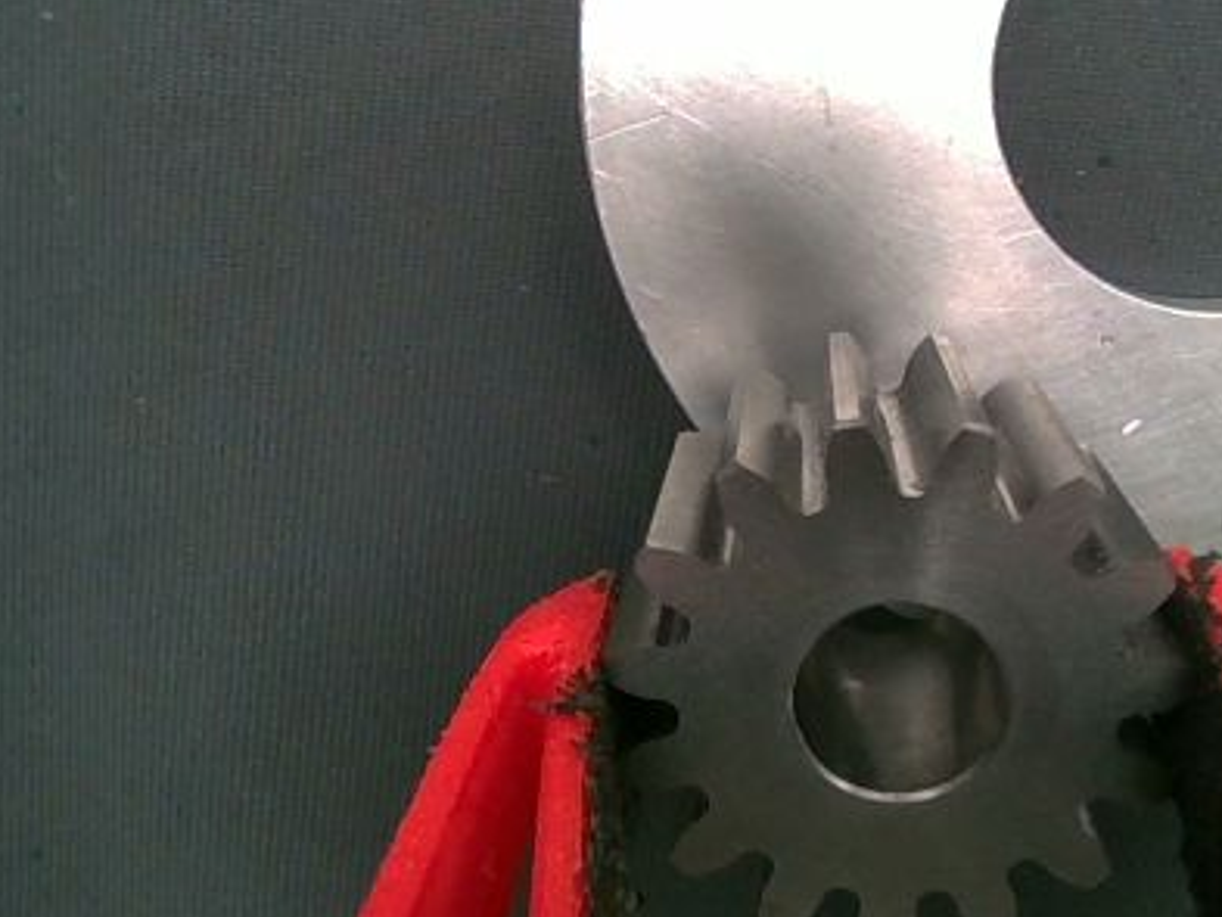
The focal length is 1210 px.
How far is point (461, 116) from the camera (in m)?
0.131
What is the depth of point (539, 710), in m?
0.080
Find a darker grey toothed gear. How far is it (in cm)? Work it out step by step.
Location: (965, 607)
Endpoints: (637, 555), (1117, 728)
Size in pixels = sqrt((1117 - 637)**2 + (728 - 555)**2) = 510 px
True size ~ 3.5 cm
Depth = focal length * true size / size in pixels = 1210 * 3.5 / 510 = 8.3 cm
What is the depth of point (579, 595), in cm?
9.0
